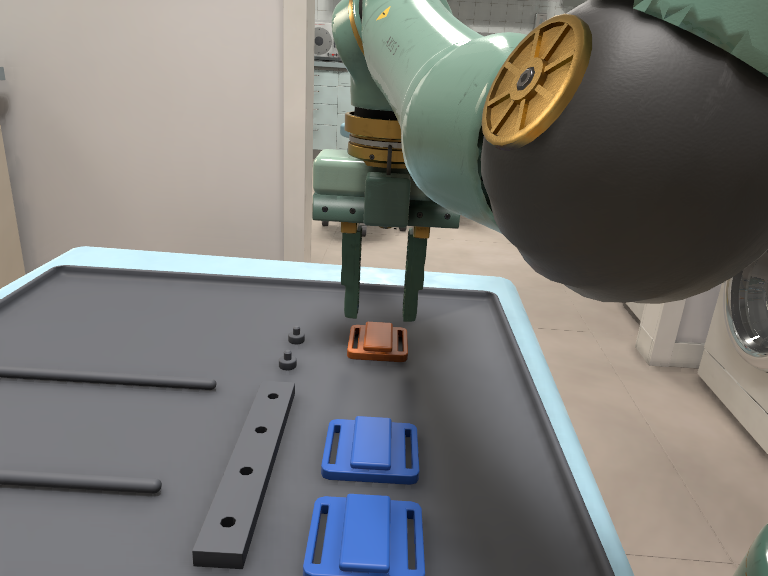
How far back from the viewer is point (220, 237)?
214.6cm

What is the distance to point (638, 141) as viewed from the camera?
0.142 meters

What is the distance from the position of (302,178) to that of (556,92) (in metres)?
1.935

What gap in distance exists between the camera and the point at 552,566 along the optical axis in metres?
0.303

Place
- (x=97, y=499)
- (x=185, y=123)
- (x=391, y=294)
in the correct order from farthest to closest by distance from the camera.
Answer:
(x=185, y=123) → (x=391, y=294) → (x=97, y=499)

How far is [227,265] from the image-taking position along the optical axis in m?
0.702

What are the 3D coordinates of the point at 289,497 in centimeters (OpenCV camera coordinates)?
(-5.3, 11.7, 33.8)

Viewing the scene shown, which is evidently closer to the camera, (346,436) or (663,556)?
(346,436)

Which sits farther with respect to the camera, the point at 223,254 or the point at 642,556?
the point at 223,254

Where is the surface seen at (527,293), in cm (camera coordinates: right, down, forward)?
(67.3, 2.6, 283.2)

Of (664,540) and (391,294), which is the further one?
(664,540)

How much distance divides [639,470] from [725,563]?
12.65 inches

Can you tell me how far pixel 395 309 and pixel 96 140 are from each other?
183.0 centimetres

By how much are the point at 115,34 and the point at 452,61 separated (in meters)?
2.035

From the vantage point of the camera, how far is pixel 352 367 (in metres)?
0.481

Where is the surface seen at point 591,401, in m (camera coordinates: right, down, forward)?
(0.672, 0.367, 1.955)

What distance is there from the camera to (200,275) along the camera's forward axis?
62.6 centimetres

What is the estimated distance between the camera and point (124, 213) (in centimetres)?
213.4

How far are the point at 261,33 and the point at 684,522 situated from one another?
1.812m

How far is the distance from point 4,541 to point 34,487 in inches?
1.56

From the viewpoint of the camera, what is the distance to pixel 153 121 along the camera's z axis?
6.603ft

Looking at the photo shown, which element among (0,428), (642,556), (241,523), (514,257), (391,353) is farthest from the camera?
(514,257)

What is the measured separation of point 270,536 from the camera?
310 millimetres
